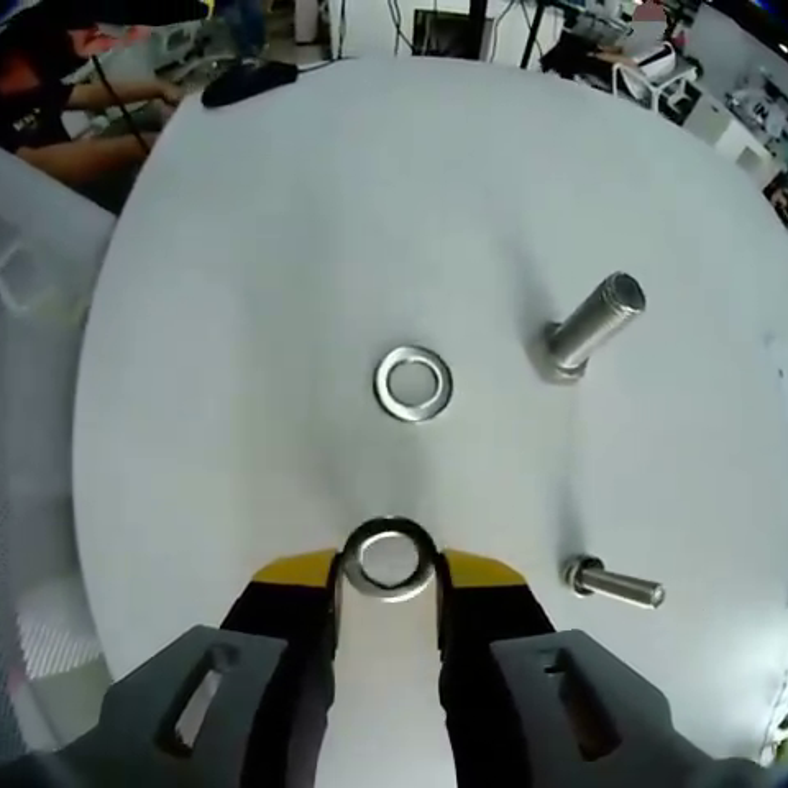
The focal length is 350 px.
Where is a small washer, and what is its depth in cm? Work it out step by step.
Location: (406, 353)
Opposite edges: (375, 384), (450, 384)
Size in the image = 450 - 375 = 75 px
Physical size ≈ 3.4 cm
Depth = focal length · physical size / size in the image = 350 · 3.4 / 75 = 15.9 cm
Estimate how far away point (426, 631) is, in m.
0.126
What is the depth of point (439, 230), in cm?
18.1
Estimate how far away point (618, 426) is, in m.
0.149
